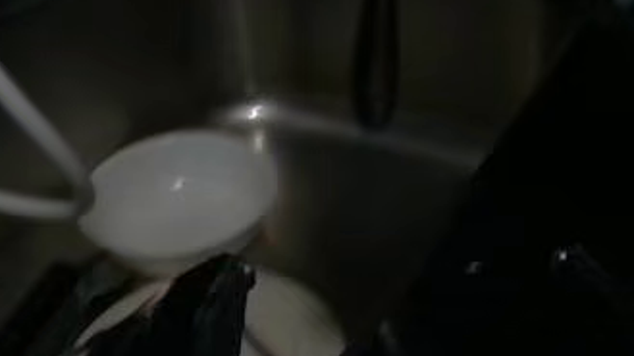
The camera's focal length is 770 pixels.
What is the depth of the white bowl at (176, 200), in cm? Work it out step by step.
Actual size ≈ 14.6 cm
Edge pixels: (88, 237), (270, 163)
Size in pixels = √((270 − 88)² + (237 − 163)²) = 196 px
Depth = focal length × actual size ÷ size in pixels = 770 × 14.6 ÷ 196 = 57.4 cm
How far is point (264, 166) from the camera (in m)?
0.60
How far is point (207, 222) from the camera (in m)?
0.56
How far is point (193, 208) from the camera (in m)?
0.56
